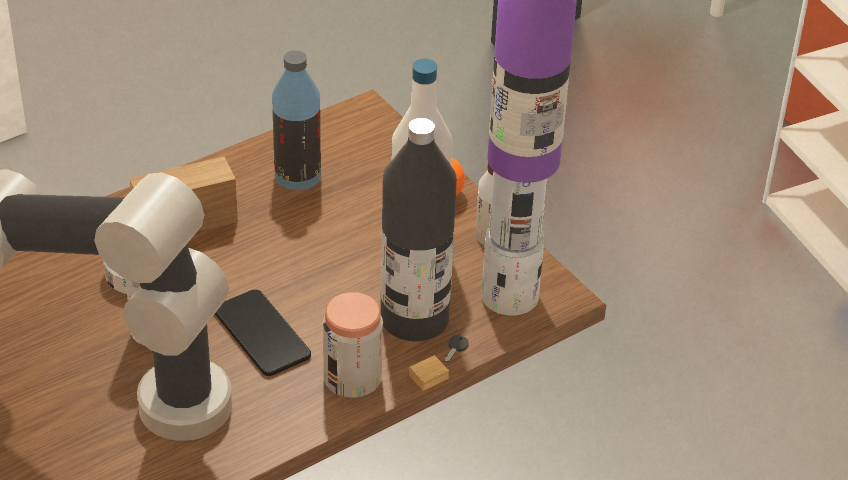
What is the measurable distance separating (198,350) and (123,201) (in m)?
0.209

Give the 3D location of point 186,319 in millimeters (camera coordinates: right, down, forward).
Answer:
(-264, 88, 2047)

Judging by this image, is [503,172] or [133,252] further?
[503,172]

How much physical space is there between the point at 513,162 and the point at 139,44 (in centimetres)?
183.9

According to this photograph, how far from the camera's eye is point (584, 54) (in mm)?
3860

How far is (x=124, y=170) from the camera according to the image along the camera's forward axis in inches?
139.41

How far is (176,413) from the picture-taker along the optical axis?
216.4 cm

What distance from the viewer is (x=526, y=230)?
2.254 m

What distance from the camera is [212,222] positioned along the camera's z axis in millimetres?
2451

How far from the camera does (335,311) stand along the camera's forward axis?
2178 millimetres

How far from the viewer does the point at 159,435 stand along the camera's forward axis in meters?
2.177

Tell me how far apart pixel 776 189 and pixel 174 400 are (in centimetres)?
172.3

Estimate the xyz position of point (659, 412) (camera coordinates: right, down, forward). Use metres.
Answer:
(0.398, 0.292, 3.116)

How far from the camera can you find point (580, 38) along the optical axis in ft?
12.799

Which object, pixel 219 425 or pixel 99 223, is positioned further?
pixel 219 425

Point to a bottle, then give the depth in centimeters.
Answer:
(296, 125), 244.3 centimeters

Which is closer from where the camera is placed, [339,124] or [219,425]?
[219,425]

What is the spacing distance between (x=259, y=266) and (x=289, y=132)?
0.187 m
